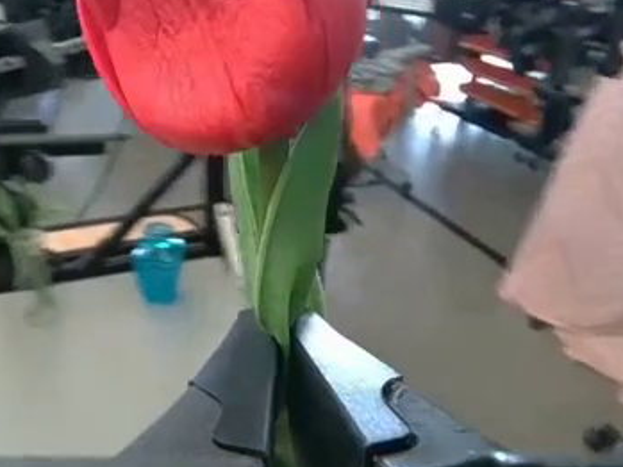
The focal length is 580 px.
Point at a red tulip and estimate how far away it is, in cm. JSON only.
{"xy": [220, 0], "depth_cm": 7.1}
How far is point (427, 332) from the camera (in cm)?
219.1
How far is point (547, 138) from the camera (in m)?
3.585
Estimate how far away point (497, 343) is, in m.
2.152
